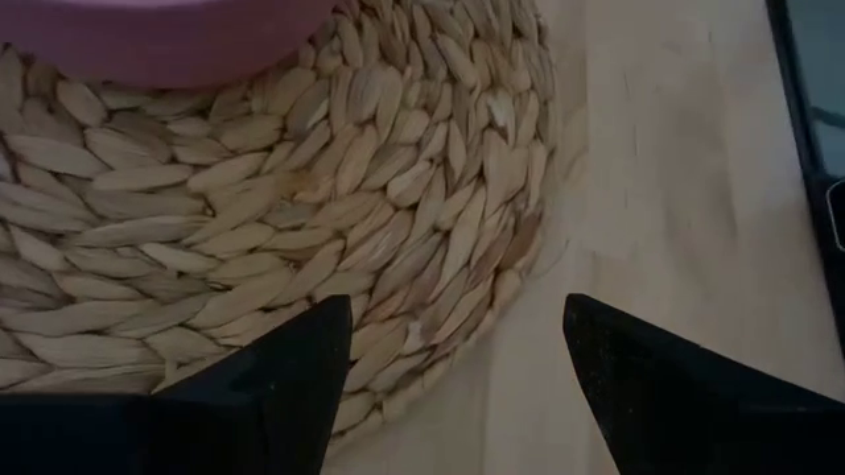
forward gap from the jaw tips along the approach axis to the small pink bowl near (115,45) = 1.6 inches
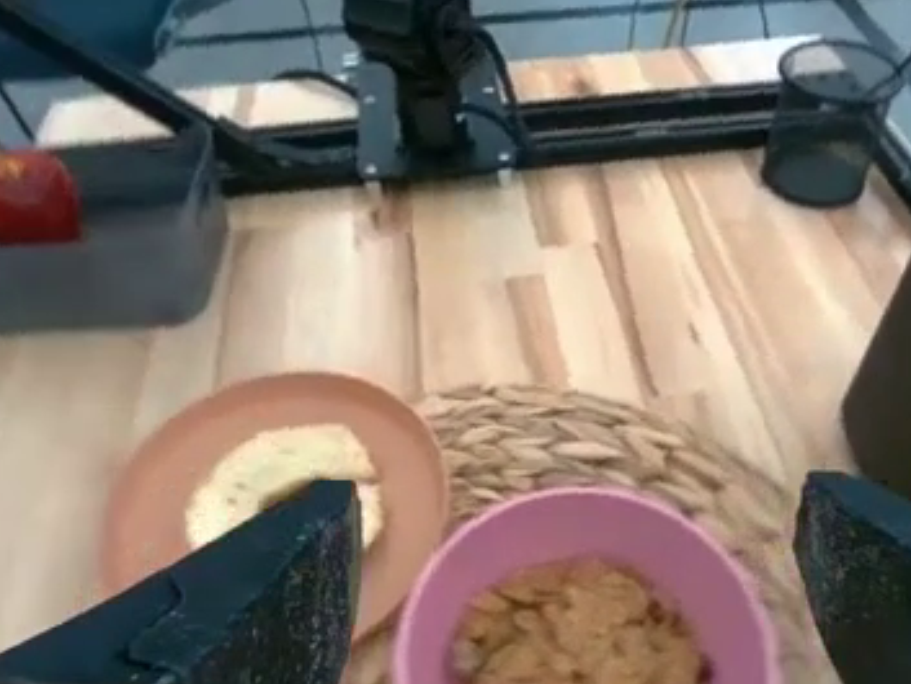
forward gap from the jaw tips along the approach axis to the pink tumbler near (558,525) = 9.6 inches
